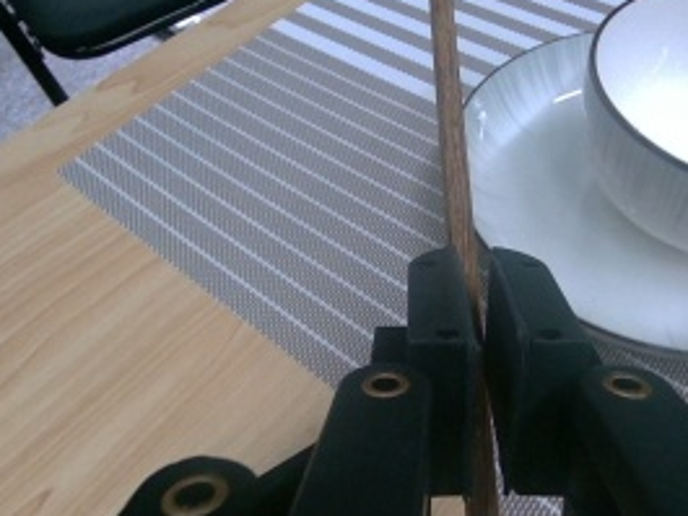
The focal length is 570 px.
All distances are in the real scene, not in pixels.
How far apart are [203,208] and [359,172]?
75mm

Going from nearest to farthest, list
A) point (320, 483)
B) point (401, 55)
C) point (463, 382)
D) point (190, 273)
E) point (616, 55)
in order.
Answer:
1. point (320, 483)
2. point (463, 382)
3. point (616, 55)
4. point (190, 273)
5. point (401, 55)

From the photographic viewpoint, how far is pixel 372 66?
1.062 feet

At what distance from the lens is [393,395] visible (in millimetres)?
70

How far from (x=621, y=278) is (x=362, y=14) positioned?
240 mm

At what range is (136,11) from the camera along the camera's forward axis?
0.77 meters

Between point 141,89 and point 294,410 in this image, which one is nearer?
point 294,410

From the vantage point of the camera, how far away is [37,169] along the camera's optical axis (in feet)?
1.03

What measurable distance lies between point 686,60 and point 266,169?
0.19 m

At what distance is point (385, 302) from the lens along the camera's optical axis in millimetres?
228

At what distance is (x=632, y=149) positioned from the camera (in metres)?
0.17

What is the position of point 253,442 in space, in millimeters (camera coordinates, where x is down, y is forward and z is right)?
(65, 203, -32)

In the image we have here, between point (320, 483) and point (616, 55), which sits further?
point (616, 55)

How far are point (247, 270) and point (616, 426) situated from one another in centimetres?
20.3

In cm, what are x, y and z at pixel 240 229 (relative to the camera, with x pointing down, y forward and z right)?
(-1.3, 26.5, -4.6)

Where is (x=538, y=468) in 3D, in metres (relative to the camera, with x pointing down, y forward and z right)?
(0.030, 0.077, 0.028)

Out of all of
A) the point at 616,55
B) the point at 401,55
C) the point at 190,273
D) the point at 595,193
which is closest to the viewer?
the point at 616,55

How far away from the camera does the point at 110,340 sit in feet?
0.79

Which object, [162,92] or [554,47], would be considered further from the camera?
[162,92]

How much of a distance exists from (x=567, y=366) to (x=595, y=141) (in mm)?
138

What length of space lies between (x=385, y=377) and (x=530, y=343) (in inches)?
0.80

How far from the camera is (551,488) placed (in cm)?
7.7

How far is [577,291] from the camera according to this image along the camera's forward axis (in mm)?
206
